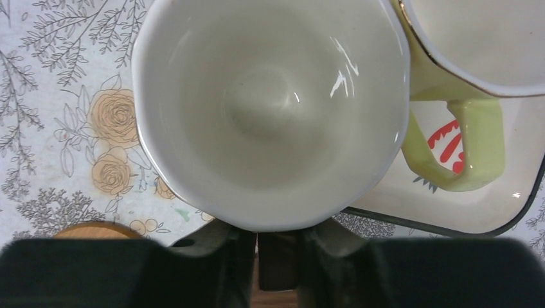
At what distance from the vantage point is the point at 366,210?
0.633 ft

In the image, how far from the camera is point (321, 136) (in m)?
0.101

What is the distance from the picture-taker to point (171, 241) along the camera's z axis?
20.5cm

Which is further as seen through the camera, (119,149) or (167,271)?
(119,149)

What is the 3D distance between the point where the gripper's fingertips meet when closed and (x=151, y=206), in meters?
0.103

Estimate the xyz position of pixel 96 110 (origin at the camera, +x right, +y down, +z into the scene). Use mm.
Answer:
(-122, -32, 188)

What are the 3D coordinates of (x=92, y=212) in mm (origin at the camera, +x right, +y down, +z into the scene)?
(-131, 39, 197)

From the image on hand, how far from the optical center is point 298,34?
0.311ft

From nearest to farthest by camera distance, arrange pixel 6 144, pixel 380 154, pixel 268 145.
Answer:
pixel 380 154, pixel 268 145, pixel 6 144

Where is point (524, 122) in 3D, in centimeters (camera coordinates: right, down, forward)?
(18.5, -2.6, 20.4)

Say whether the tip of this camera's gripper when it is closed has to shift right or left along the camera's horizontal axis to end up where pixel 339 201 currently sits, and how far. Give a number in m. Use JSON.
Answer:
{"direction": "right", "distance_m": 0.021}

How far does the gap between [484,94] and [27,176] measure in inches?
10.33

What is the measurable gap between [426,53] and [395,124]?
0.022 metres

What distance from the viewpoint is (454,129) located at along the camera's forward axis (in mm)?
203

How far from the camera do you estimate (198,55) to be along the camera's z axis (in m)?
0.090

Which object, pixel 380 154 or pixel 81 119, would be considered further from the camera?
pixel 81 119

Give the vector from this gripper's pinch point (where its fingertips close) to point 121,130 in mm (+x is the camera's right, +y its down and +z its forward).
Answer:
(-106, -37, 42)

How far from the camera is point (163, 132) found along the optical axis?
0.278ft

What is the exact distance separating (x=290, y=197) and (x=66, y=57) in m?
0.187

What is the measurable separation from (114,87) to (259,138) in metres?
0.132

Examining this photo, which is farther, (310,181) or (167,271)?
(310,181)

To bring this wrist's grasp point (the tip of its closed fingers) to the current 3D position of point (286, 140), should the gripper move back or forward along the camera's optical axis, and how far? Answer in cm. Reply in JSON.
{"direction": "back", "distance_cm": 4.1}

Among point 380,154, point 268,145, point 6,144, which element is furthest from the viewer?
point 6,144

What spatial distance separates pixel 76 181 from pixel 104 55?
0.090 metres

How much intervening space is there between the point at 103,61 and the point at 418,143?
19.9cm

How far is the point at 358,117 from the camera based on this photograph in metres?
0.092

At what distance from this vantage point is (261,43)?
0.328 feet
